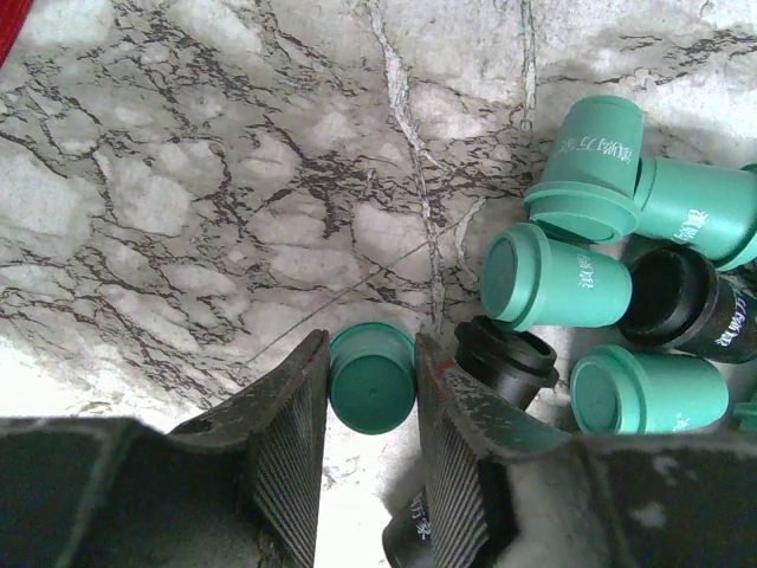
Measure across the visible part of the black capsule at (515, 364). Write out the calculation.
True span ≈ 3.4 cm
Edge pixels: (460, 324), (548, 388)
Apparent span = √((548 - 460)² + (388 - 324)²) = 109 px
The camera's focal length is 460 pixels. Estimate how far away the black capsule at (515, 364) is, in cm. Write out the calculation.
Depth = focal length × true span / apparent span = 460 × 3.4 / 109 = 14.3 cm
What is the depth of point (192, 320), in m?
0.17
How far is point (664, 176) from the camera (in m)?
0.15
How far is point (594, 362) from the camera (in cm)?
15.5
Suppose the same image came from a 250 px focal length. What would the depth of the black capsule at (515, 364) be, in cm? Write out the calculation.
Depth = focal length × true span / apparent span = 250 × 3.4 / 109 = 7.8 cm
